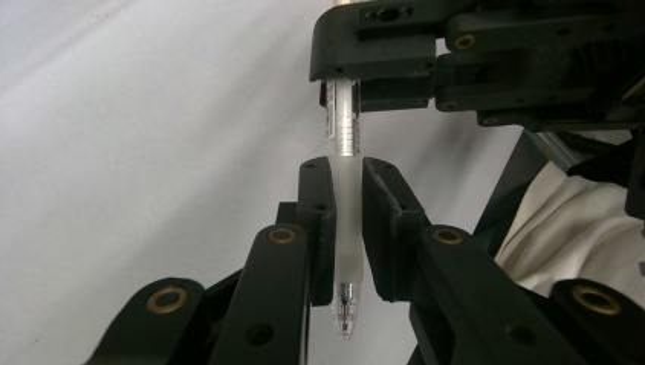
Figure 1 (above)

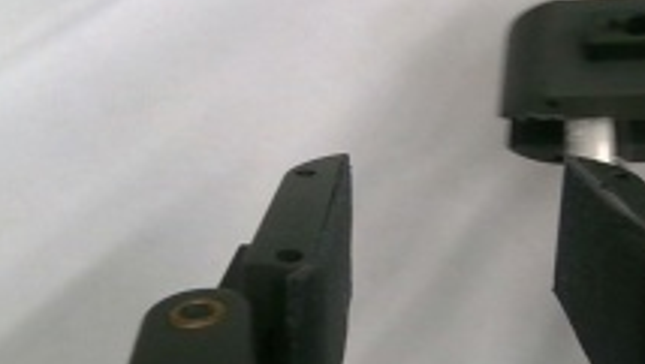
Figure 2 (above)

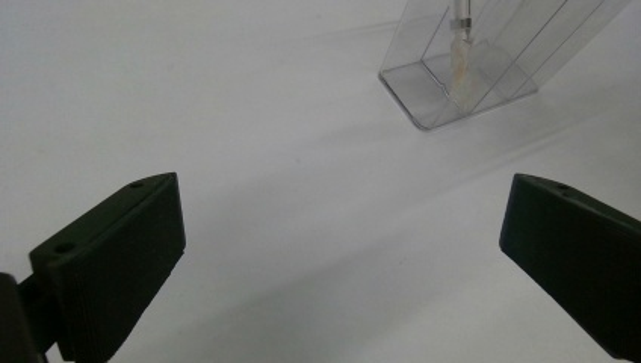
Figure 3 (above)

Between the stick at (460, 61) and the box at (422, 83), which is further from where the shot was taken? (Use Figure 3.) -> box
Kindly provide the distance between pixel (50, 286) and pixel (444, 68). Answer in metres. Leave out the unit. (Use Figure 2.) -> 0.121
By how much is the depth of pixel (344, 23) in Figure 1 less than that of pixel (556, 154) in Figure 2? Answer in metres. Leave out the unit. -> 0.038
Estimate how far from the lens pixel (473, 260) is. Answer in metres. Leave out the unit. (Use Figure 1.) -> 0.066
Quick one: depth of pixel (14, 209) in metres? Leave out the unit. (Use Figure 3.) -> 0.153
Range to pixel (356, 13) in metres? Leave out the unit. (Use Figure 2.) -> 0.197
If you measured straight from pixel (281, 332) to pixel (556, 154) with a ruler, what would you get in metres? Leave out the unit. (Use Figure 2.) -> 0.089
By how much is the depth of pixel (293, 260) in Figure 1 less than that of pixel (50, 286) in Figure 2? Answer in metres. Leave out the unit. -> 0.088
